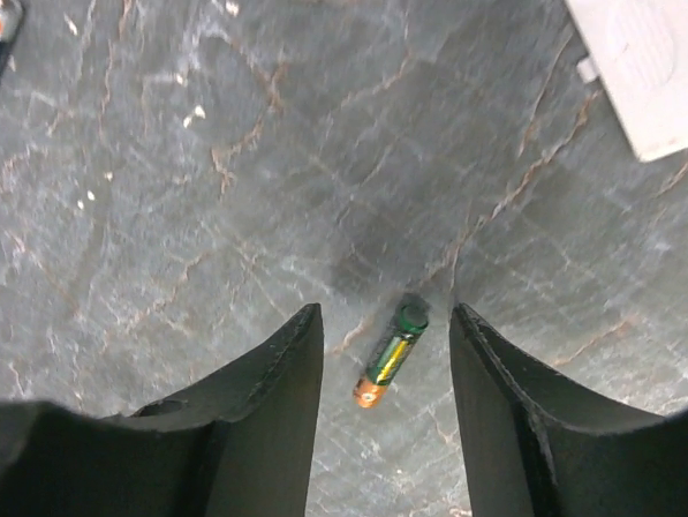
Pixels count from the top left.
How much farther from the viewer is the surface at 305,391 than the surface at 274,404, in inches?
1.1 inches
Can you estimate how far the surface at 443,238 is from the surface at 203,85, in inches?
3.1 inches
Let me know the depth of the surface at 443,238. Measure in inches.
5.5 inches
depth from camera for the surface at 385,232
Measure in inches.
5.7 inches
What depth would a depth sensor at the camera report for the surface at 196,204, in inches?
6.5 inches
Let me know the depth of the surface at 203,85. Measure in inches.
5.7 inches
Along the viewing direction, how far away is the surface at 209,129, in inches?
5.9 inches
What's the as-the-crow-flies distance from the surface at 385,232 to the surface at 274,404, in inches?
2.7 inches
